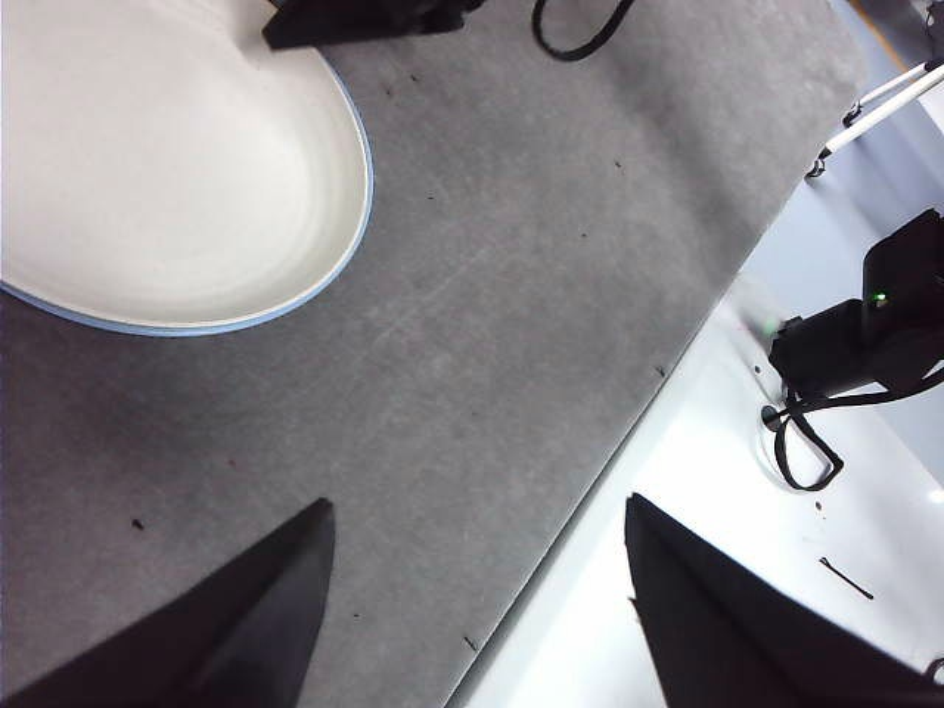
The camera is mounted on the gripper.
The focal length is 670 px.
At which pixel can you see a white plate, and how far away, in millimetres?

(x=148, y=162), 309 millimeters

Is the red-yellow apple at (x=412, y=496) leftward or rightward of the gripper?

No red-yellow apple visible

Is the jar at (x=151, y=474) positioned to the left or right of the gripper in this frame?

Jar not found

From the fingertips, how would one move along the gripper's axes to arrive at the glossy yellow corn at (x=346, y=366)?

No glossy yellow corn visible

